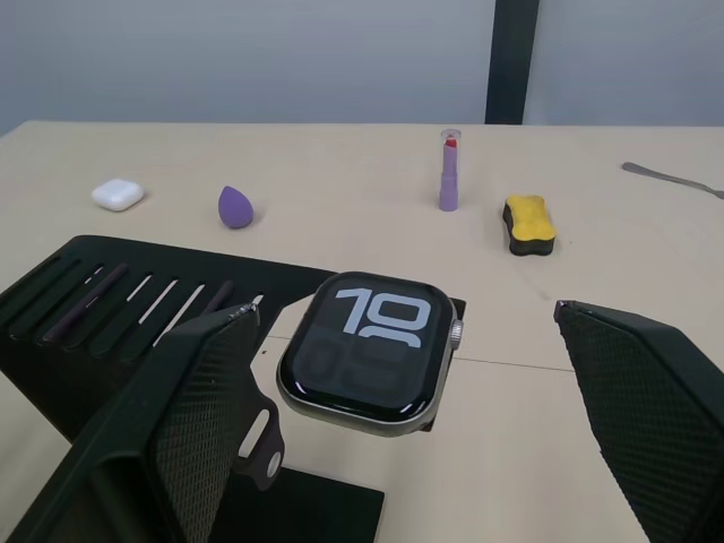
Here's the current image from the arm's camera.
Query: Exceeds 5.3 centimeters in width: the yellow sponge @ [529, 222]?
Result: no
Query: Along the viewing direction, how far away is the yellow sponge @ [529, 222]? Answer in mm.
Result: 391 millimeters
